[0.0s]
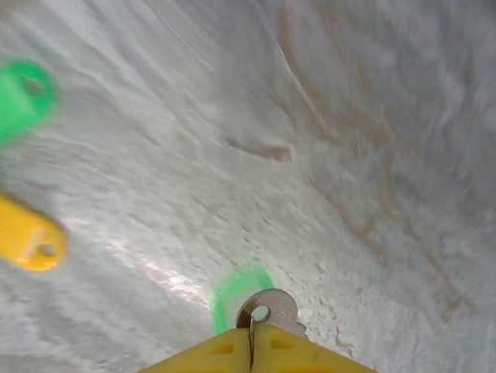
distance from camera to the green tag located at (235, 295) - 15.3 centimetres
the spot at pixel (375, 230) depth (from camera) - 14.9 centimetres
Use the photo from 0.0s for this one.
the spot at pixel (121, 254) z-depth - 14.8 centimetres
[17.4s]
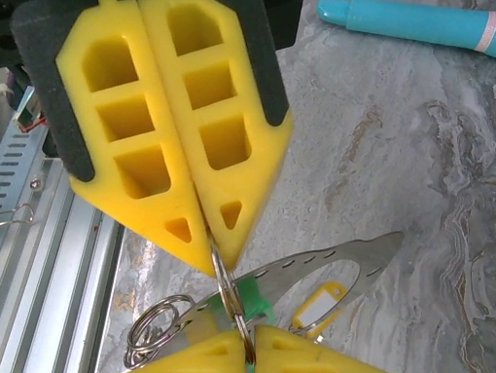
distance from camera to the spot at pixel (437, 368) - 24.7 centimetres
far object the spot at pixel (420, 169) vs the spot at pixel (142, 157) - The spot at pixel (420, 169)
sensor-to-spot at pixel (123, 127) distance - 8.7 centimetres
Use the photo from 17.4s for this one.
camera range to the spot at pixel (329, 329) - 26.3 centimetres
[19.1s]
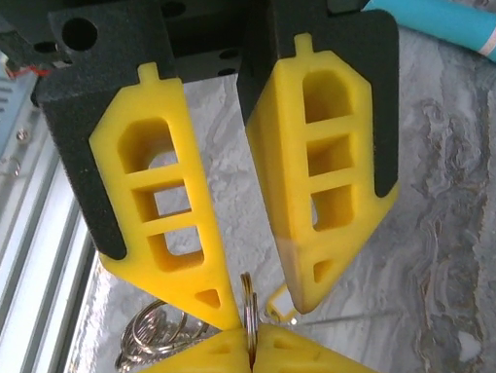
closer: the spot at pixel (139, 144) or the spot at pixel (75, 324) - The spot at pixel (139, 144)
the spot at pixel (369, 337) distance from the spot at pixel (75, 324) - 21.7 centimetres
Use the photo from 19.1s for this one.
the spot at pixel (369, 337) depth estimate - 28.0 centimetres
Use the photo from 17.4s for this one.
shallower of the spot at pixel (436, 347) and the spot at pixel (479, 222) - The spot at pixel (436, 347)
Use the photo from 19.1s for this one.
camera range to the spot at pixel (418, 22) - 38.7 centimetres
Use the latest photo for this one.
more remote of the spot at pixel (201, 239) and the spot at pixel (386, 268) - The spot at pixel (386, 268)
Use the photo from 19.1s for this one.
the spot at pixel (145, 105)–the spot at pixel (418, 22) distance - 39.6 centimetres
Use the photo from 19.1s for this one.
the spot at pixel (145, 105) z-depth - 7.4 centimetres
